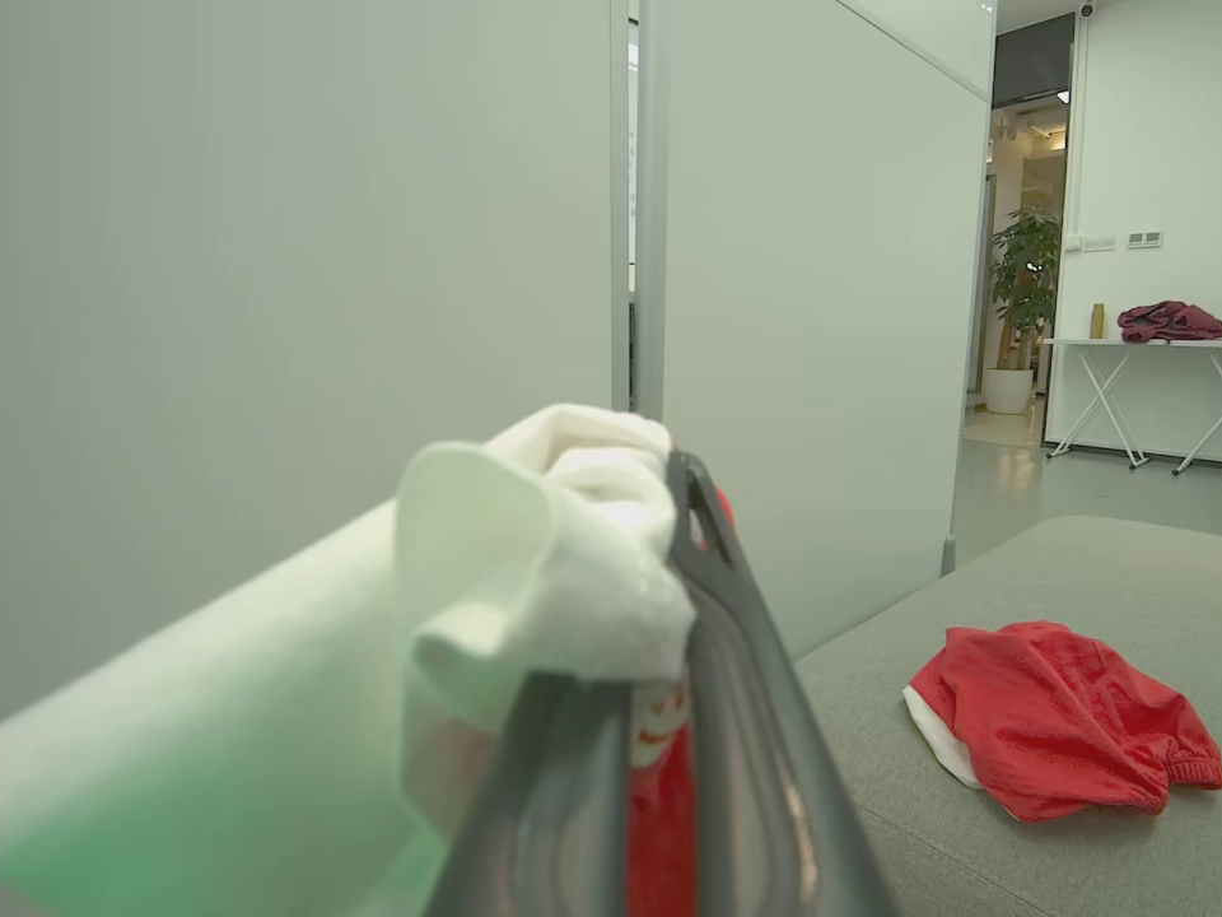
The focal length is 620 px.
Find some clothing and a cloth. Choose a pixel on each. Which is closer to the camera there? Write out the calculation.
Clothing: at (1169, 320), depth ≈ 331.1 cm
Cloth: at (1083, 736), depth ≈ 43.4 cm
Comparison: 43.4 < 331.1
Closer: cloth
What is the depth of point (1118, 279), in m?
3.59
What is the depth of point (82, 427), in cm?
43.3
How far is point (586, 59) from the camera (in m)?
0.68
